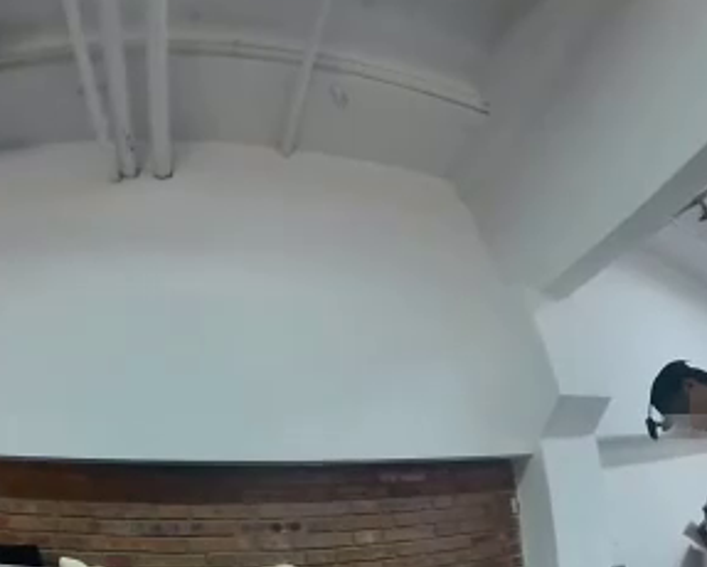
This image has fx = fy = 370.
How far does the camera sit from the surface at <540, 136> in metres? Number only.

1.92

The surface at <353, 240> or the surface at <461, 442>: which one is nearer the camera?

surface at <461, 442>

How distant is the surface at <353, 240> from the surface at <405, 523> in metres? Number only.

1.30

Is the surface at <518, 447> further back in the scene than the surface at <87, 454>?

yes

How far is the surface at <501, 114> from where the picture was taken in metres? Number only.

2.18

